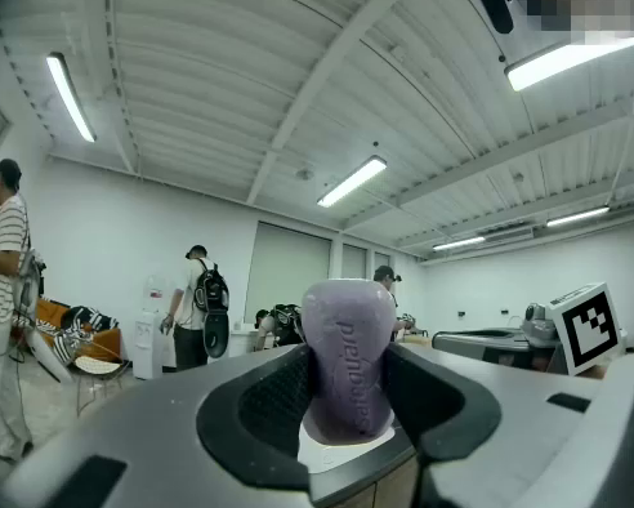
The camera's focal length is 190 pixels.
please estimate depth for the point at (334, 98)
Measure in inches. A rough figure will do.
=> 56
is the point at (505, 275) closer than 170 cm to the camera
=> No.
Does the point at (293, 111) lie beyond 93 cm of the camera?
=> Yes.
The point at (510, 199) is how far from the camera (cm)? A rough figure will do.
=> 218
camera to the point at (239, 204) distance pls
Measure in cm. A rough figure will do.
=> 328
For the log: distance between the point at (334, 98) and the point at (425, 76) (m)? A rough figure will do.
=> 0.79
